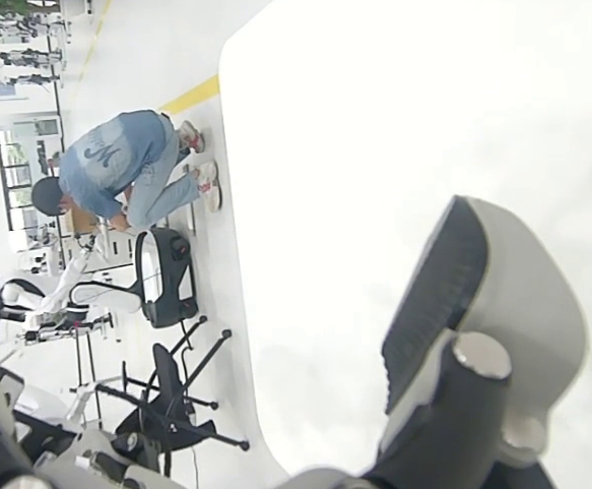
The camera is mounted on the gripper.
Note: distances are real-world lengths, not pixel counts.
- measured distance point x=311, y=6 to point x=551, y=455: 14.8in
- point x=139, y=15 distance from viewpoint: 127.7in
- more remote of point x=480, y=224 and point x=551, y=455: Point x=551, y=455
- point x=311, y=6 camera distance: 16.1in
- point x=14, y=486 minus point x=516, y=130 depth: -9.1in
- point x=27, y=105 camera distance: 225.9in
